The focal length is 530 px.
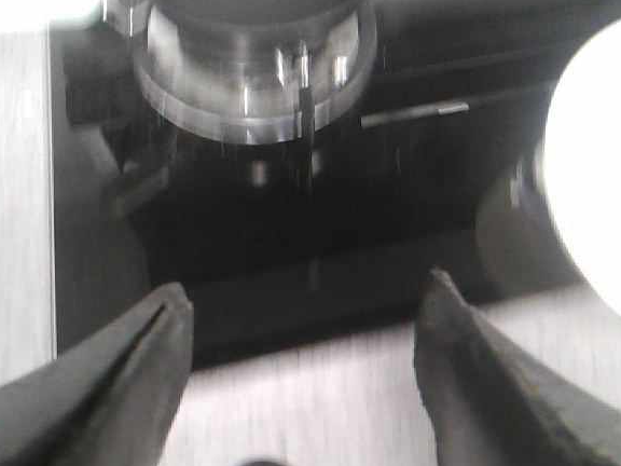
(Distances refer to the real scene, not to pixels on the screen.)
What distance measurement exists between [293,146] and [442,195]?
0.336 feet

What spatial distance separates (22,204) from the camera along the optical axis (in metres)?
0.331

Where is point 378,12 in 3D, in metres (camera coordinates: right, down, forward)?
(0.053, -0.171, 0.403)

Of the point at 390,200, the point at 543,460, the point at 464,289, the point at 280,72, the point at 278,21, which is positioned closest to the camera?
the point at 543,460

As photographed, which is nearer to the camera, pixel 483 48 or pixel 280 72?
pixel 280 72

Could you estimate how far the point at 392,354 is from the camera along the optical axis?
29.5 centimetres

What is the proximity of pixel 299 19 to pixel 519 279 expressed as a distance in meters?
0.195

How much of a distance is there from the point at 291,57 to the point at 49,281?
19.2cm

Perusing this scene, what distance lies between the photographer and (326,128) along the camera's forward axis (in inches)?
14.04

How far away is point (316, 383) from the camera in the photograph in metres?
0.288

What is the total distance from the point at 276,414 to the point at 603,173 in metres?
0.228

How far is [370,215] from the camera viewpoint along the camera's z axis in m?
0.329

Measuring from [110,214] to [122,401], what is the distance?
26.6cm

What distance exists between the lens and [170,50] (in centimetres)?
36.6

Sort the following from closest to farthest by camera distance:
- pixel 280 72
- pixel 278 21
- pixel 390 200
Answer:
pixel 278 21
pixel 390 200
pixel 280 72

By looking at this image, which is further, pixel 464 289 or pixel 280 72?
pixel 280 72

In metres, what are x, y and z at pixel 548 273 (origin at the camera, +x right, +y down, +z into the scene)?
(0.140, 0.024, 0.314)

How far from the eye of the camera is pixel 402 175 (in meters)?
0.342

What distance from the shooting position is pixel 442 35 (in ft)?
1.285

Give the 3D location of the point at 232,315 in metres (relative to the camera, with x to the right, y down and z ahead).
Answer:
(-0.044, 0.046, 0.301)

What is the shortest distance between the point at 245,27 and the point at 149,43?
4.40 inches

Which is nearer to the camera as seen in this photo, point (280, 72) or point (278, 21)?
point (278, 21)

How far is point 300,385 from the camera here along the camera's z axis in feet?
0.944
